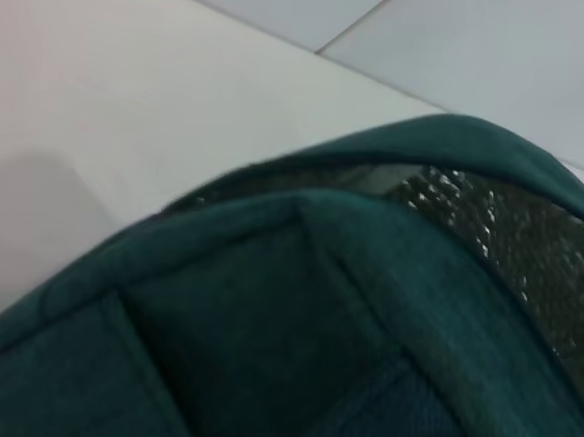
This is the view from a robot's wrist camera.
Of the spot at (292, 20) and the spot at (95, 26), the camera is closer to the spot at (95, 26).
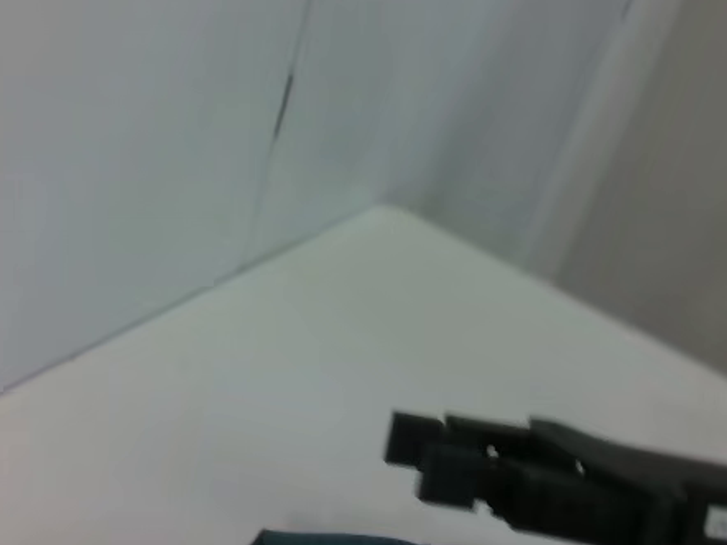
Of the spot at (137, 531) and the spot at (454, 321), the camera is closer to the spot at (137, 531).
